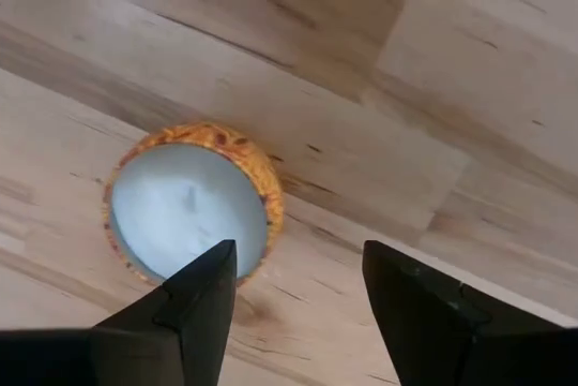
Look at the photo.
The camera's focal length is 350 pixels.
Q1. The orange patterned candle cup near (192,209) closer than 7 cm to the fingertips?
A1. yep

